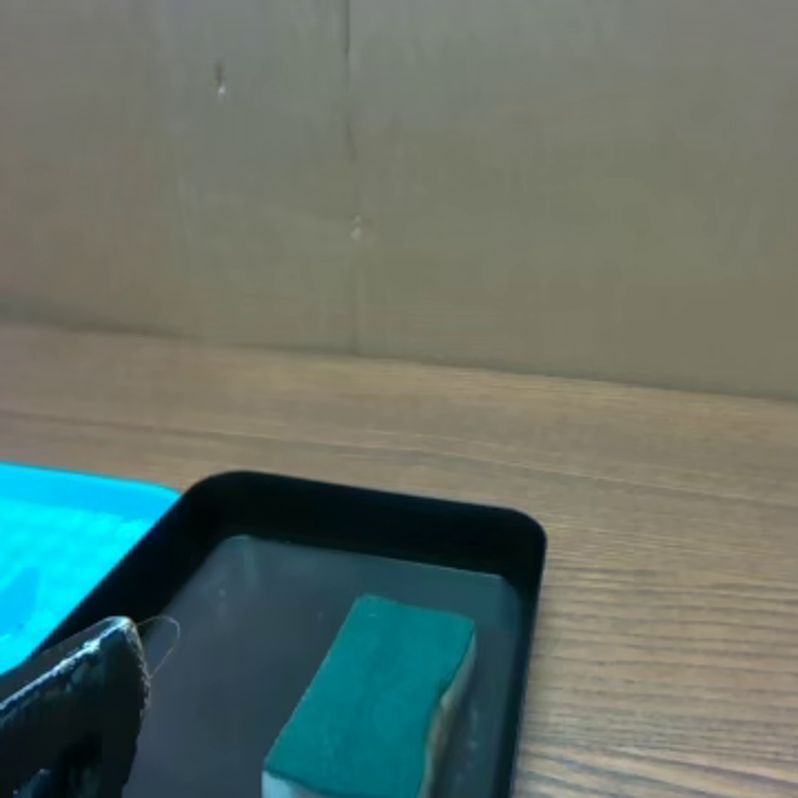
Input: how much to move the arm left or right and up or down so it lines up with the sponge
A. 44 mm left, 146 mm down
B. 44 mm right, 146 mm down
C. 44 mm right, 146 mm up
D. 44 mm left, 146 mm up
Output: A.
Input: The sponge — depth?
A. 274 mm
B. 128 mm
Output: A.
